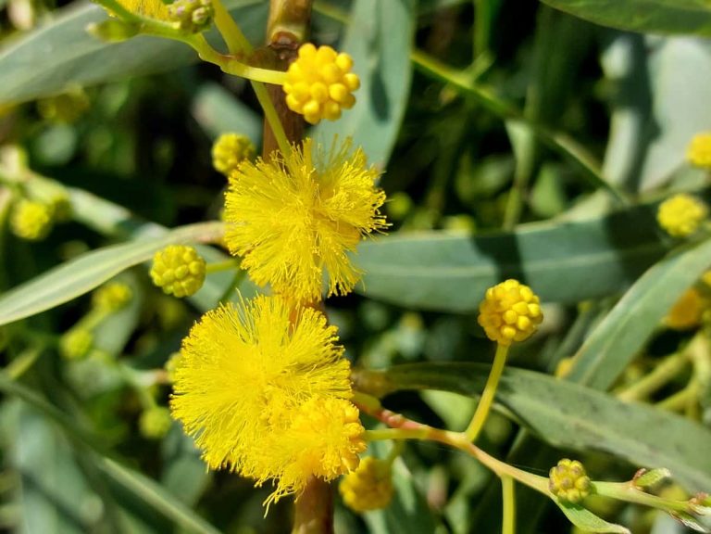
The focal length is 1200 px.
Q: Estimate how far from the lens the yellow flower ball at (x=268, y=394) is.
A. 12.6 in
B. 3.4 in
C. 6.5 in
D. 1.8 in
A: B
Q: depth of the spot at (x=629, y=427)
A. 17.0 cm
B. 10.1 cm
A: B
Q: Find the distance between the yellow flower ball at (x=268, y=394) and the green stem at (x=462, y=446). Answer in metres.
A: 0.015 m
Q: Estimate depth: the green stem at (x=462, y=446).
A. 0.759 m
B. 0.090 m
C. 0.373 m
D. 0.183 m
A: B
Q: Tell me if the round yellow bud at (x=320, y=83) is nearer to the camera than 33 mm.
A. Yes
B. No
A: B
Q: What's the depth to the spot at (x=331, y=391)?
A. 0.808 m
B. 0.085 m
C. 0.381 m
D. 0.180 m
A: B
